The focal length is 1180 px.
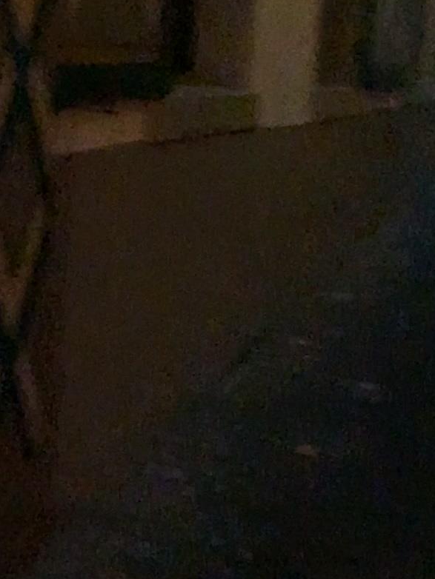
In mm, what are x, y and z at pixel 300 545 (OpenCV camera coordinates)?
(206, 642, 3169)

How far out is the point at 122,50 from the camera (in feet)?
10.2

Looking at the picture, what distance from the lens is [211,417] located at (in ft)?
13.0

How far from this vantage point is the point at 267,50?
15.0 ft

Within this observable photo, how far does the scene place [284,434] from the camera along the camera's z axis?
3.88 m

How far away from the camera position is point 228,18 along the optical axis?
4.42 m

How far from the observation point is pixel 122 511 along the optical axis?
322 cm

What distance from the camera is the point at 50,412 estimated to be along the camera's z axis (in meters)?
2.81

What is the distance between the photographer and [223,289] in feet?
14.2

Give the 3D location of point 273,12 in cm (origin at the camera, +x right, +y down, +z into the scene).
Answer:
(22, -108, 456)

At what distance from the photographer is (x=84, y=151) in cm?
290
